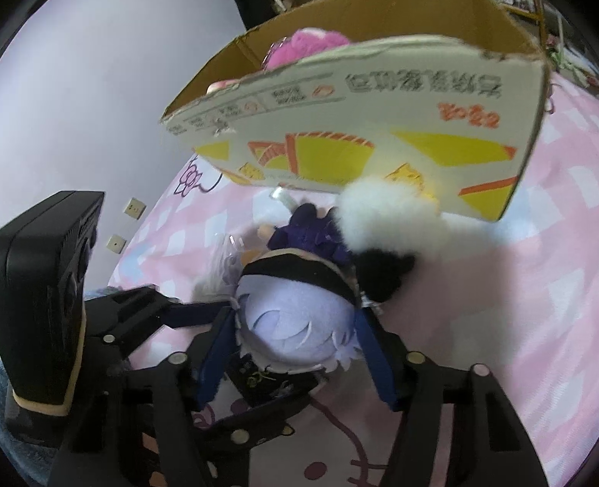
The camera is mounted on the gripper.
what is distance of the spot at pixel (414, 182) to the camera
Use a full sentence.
The range from the camera to the spot at pixel (414, 182) is 0.118 m.
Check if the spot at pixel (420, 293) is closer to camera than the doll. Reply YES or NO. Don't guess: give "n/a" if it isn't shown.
NO
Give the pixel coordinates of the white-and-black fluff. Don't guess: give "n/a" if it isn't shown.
(386, 225)
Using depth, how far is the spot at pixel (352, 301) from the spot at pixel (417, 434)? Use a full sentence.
From the spot at pixel (352, 301) to the spot at pixel (417, 434) it is 0.076 m.
